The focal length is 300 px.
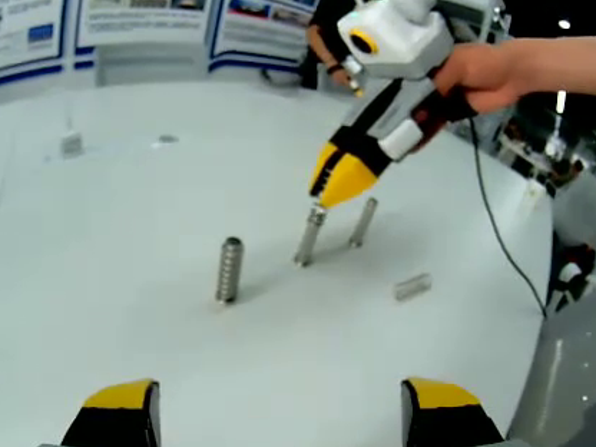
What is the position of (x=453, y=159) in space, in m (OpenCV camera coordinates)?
(0.526, -0.220, 0.919)

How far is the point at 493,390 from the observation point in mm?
205

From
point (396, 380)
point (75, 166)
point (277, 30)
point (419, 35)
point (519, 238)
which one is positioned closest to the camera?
point (419, 35)

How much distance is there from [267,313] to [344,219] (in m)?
0.188

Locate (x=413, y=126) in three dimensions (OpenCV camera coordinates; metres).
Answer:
(0.085, -0.072, 0.205)

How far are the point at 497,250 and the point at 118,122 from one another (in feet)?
2.428

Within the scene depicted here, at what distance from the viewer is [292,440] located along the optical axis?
5.87 inches

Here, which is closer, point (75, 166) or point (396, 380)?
point (396, 380)

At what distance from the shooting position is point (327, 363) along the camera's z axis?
20.3 centimetres

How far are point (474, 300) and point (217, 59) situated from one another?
7.694ft

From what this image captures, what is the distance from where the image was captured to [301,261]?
285 mm

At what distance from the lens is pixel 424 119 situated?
0.696 feet

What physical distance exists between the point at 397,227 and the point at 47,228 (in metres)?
0.425

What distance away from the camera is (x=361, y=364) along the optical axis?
0.209m

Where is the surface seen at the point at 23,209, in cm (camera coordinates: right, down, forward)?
(-30.9, -2.2, 24.1)

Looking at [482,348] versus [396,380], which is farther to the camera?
[482,348]

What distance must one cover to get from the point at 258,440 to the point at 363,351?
10.8cm

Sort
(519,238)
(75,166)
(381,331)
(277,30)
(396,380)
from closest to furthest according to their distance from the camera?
(396,380) → (381,331) → (75,166) → (519,238) → (277,30)

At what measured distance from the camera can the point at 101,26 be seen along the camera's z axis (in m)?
1.330

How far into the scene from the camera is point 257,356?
0.641 ft

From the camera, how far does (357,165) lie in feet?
0.736

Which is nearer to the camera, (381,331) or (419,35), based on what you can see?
(419,35)

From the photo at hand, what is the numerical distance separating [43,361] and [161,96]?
30.39 inches
